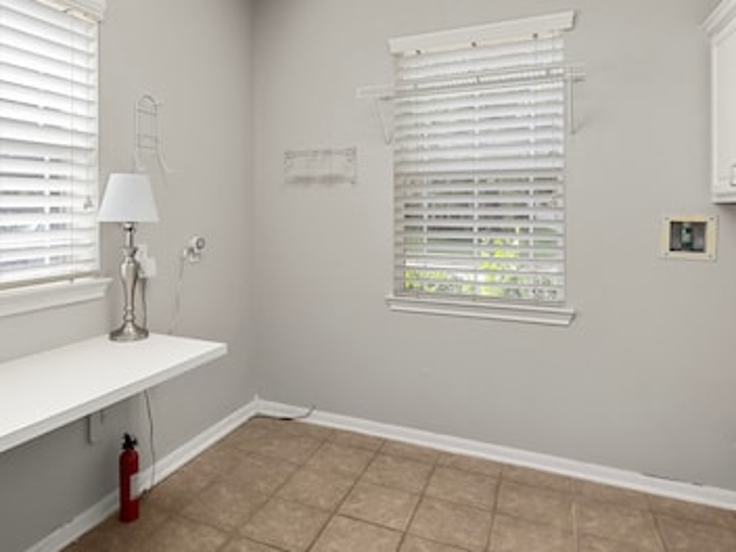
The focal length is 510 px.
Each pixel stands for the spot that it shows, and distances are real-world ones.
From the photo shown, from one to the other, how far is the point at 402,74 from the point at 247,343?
1.90 meters

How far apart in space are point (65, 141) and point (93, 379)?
3.14 ft

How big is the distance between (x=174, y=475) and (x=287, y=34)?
2.57 metres

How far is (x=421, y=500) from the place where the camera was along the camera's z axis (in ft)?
8.29

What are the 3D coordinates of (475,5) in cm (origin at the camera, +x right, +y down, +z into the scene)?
(55, -144, 265)

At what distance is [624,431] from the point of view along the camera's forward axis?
274 cm

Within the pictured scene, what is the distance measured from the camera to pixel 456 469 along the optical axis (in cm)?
283

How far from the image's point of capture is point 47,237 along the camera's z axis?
1.84 meters

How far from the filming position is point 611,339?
270 cm

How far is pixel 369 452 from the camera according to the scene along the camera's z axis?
2.94 metres

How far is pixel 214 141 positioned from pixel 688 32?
7.74 ft

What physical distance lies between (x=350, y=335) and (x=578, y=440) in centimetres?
126

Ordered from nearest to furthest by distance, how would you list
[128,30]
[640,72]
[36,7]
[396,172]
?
[36,7] → [128,30] → [640,72] → [396,172]

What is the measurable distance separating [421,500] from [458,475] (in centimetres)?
32

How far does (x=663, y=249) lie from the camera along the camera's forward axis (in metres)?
2.56

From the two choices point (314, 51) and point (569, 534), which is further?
point (314, 51)

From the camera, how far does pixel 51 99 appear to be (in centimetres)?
178

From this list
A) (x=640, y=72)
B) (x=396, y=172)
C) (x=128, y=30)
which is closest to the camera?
(x=128, y=30)

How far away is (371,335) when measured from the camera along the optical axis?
3.10 metres

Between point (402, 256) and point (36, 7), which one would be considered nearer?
point (36, 7)

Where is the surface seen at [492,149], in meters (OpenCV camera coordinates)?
(0.63, -0.68, 2.74)

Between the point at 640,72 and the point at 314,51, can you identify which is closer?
the point at 640,72

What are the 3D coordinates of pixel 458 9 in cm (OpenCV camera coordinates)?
(47, -144, 268)
